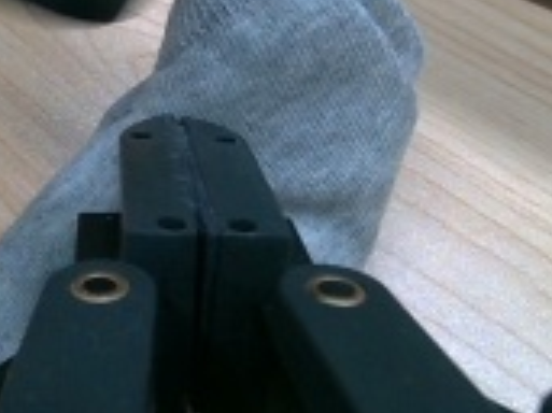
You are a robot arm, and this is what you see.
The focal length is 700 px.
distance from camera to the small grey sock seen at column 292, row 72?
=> Approximately 9.9 cm.
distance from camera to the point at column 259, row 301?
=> Approximately 7.5 cm.
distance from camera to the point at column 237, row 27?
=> Approximately 9.6 cm.
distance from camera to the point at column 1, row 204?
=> Approximately 13.0 cm.
